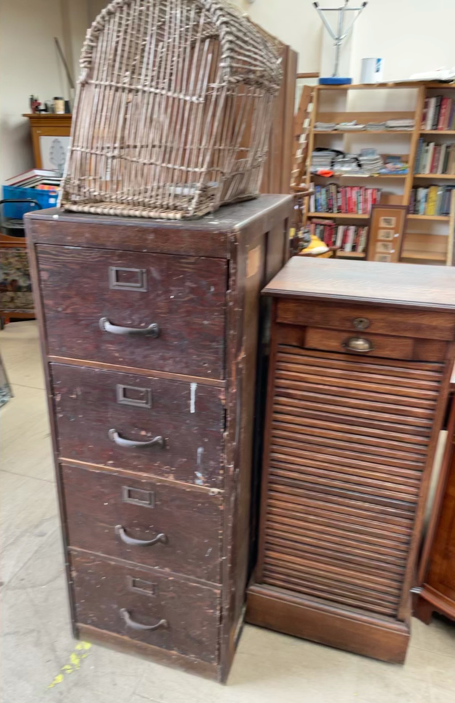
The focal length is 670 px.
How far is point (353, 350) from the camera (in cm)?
161.9
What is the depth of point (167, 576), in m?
1.727
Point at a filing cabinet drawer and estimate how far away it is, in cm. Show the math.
Pixel: (132, 305)
Opposite edges: (41, 288), (223, 326)
Apparent span = sqrt((223 - 41)**2 + (326 - 288)**2) = 186 px
Actual span ~ 41.0 cm
Depth = focal length * actual span / apparent span = 670 * 41.0 / 186 = 147.7 cm
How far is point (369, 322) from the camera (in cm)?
157.7
